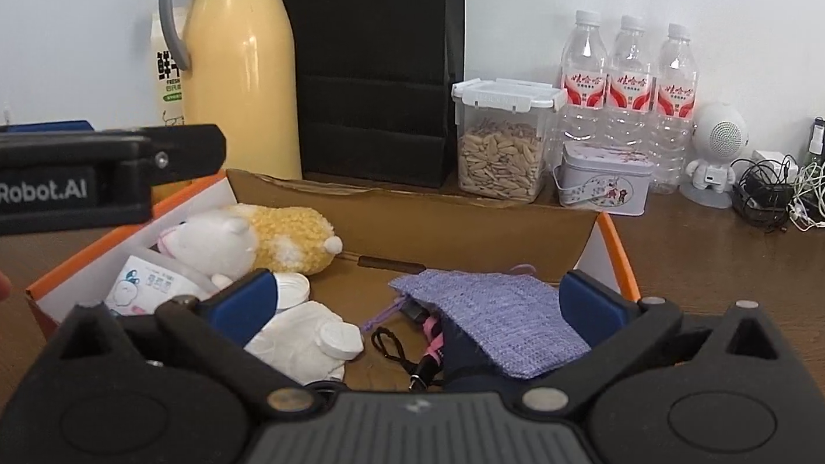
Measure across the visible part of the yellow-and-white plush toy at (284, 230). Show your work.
Real size ~ 4.8 cm
Endpoints: (282, 271), (286, 207)
Apparent size = sqrt((286 - 282)**2 + (271 - 207)**2) = 64 px
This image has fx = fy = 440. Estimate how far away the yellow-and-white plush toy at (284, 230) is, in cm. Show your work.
Depth = focal length * real size / apparent size = 440 * 4.8 / 64 = 33.0 cm
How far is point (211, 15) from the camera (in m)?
0.40
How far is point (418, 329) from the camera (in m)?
0.27
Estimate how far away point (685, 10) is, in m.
0.48
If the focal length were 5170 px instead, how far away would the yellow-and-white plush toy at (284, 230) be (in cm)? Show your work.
Depth = focal length * real size / apparent size = 5170 * 4.8 / 64 = 387.8 cm
